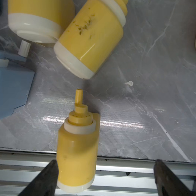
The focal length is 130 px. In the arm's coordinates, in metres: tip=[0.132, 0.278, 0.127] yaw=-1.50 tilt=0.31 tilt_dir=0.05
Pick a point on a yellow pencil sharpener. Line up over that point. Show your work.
Yellow pencil sharpener: at (76, 152)
Spot straight below the gripper: (106, 116)
Offset right in the picture ≈ -0.031 m
Offset up in the picture ≈ -0.008 m
Picture right, in the arm's axes = (cos(yaw), sin(yaw)) = (cos(-1.50), sin(-1.50)) = (0.071, -0.997)
Picture up, in the arm's axes = (-sin(yaw), cos(yaw)) = (0.997, 0.071)
Move = offset right · picture right + offset up · picture up = -0.031 · (0.071, -0.997) + (-0.008) · (0.997, 0.071) = (-0.010, 0.030) m
Goal = tip + move = (0.132, 0.278) + (-0.010, 0.030) = (0.122, 0.308) m
Length of the move = √((-0.010)² + 0.030²) = 0.032 m
Lined up before the move (within 0.02 m)? 0.032 ≥ 0.02, so no
